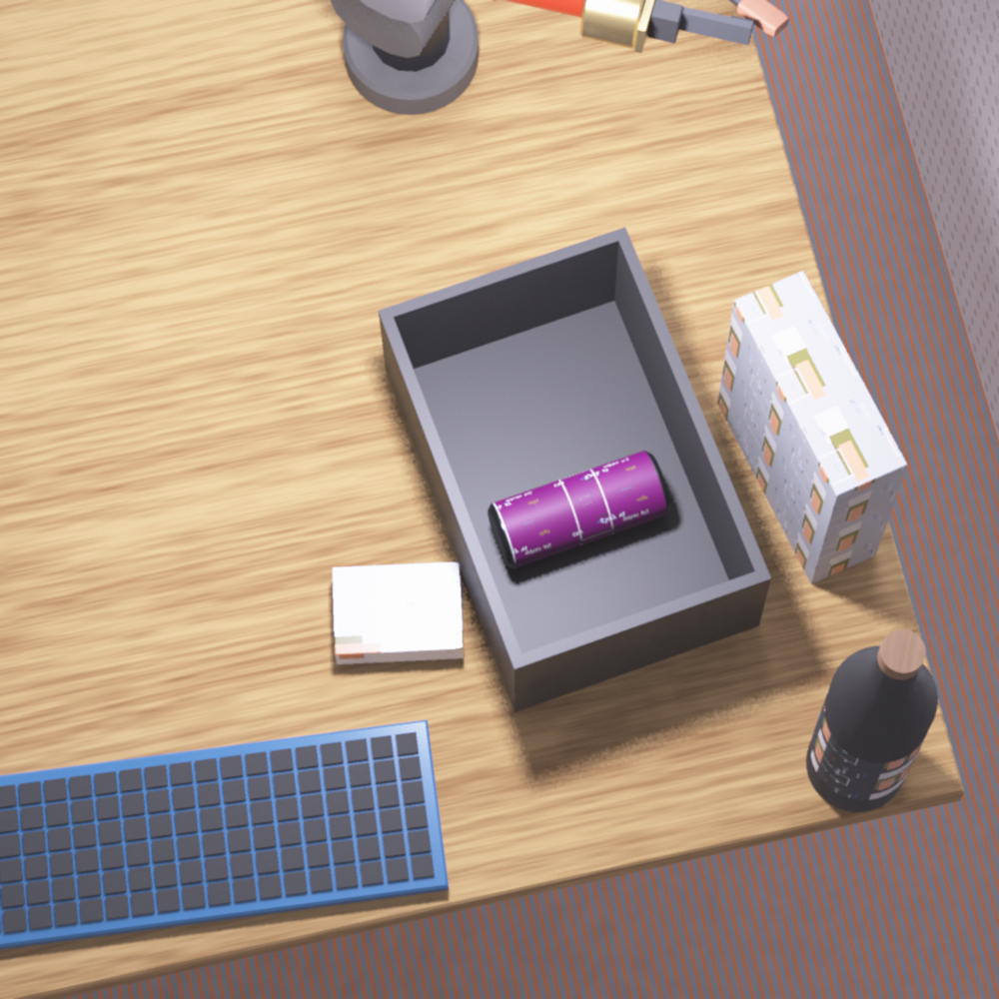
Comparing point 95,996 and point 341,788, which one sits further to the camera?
point 95,996

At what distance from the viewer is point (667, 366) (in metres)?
2.258

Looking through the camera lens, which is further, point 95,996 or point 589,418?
point 95,996

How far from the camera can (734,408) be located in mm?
2313

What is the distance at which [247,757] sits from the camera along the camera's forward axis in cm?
225.5

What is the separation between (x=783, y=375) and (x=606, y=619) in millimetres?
267

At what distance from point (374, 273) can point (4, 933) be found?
0.599 meters

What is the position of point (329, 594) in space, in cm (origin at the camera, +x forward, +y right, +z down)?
(231.5, -13.2, 7.4)

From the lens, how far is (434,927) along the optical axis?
10.310 ft

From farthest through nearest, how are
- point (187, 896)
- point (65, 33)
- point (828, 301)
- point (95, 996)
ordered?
point (828, 301) → point (95, 996) → point (65, 33) → point (187, 896)

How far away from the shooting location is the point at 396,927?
3.143 m

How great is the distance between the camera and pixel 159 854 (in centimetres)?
223.1

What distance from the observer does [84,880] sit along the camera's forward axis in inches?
87.61

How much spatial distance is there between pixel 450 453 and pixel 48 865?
44.5 cm

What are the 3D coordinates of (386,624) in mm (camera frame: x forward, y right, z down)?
(2278, -86, 95)

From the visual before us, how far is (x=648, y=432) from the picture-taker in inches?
92.67

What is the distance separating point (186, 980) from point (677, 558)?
40.84 inches
